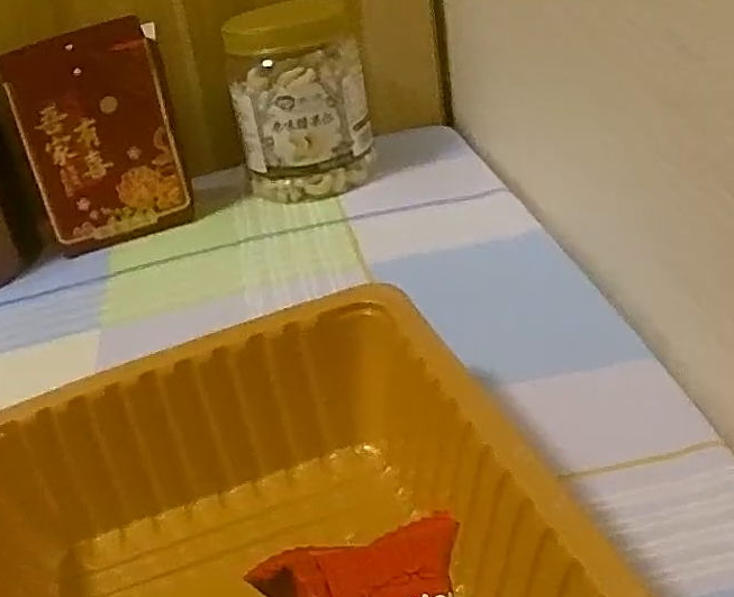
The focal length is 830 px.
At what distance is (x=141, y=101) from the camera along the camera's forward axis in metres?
0.579

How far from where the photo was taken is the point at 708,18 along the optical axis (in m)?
0.302

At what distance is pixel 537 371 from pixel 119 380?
201mm

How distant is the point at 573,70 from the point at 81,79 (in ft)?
1.084

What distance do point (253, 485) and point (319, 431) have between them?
38 mm

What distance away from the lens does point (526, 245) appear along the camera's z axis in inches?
20.63

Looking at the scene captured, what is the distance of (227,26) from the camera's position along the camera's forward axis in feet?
1.973

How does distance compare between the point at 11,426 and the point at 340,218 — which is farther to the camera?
the point at 340,218

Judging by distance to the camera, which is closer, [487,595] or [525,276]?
[487,595]

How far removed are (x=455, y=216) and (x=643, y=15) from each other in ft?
0.784

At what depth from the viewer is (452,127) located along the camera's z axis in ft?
2.424

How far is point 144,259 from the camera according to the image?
594 millimetres

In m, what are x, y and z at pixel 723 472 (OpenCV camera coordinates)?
(0.153, 0.070, 0.332)

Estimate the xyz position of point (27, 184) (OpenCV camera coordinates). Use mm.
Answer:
(-268, -99, 631)

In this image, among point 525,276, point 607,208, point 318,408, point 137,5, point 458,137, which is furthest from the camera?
point 458,137

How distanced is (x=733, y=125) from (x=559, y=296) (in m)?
0.182

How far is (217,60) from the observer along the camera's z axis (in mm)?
666

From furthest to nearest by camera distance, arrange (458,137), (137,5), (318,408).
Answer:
(458,137), (137,5), (318,408)

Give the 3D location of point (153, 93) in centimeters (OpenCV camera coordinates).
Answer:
(-15.1, -15.0, 58.0)

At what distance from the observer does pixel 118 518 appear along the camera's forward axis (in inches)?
14.01

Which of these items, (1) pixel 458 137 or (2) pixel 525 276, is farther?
(1) pixel 458 137

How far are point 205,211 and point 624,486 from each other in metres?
0.413

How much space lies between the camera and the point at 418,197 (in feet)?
1.994
